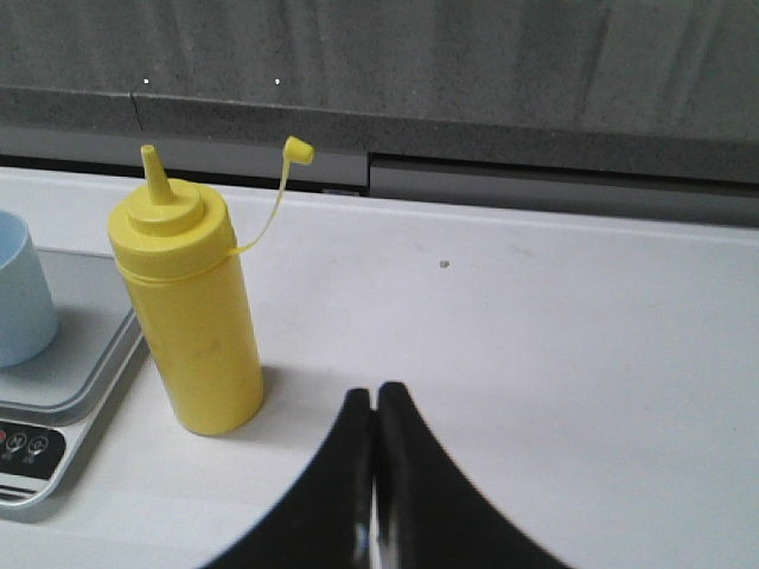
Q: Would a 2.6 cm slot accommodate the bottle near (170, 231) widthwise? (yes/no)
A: no
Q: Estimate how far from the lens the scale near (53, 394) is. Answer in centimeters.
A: 37.2 cm
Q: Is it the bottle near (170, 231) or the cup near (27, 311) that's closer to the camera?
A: the bottle
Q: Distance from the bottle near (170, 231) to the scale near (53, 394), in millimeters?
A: 167 mm
